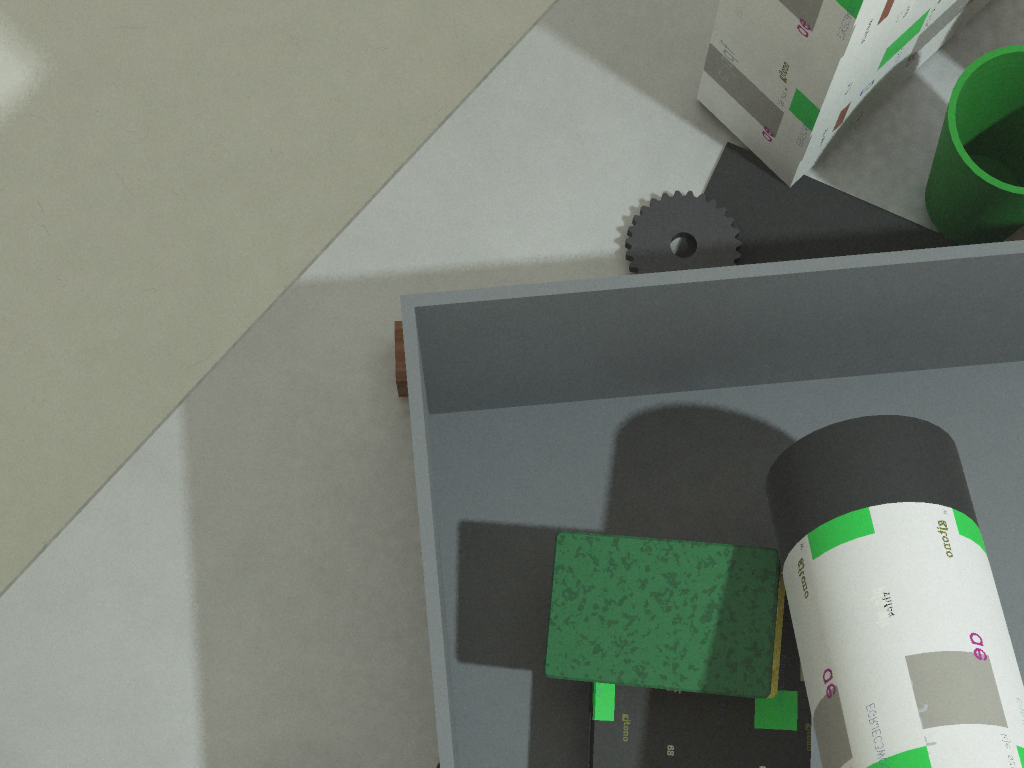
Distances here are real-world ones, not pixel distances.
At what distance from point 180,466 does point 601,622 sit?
21.0 cm

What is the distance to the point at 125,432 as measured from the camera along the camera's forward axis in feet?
5.458

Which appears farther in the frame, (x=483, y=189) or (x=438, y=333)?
(x=483, y=189)

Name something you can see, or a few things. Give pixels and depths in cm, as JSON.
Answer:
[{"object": "sponge", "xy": [665, 614], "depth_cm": 83.4}, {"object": "gear", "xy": [678, 224], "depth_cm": 95.0}]

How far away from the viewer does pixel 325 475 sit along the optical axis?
0.930m

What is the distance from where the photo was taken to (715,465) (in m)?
0.929

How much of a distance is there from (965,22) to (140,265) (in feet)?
2.886

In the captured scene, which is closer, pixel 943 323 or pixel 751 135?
pixel 943 323

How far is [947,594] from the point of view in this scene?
75.7 cm

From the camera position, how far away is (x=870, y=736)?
733 mm

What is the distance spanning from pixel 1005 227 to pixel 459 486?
0.853ft

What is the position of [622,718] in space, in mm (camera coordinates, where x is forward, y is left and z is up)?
(857, -44, -134)

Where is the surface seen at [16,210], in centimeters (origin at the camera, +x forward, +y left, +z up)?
(170.8, 39.6, 13.9)

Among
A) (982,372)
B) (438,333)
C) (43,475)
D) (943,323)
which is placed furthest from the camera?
(43,475)

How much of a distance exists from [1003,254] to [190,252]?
3.349ft

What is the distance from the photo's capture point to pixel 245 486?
0.929 meters

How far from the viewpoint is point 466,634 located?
910 mm

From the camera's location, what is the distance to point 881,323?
85.7 cm
